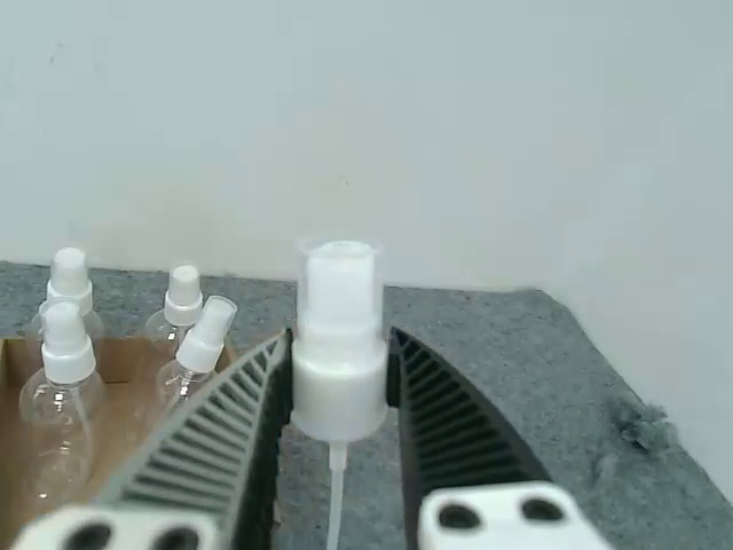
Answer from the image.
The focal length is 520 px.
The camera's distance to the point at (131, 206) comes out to 53.6 cm.
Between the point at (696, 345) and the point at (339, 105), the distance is 50.6 cm.
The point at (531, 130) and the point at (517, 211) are 12.2 cm apart.
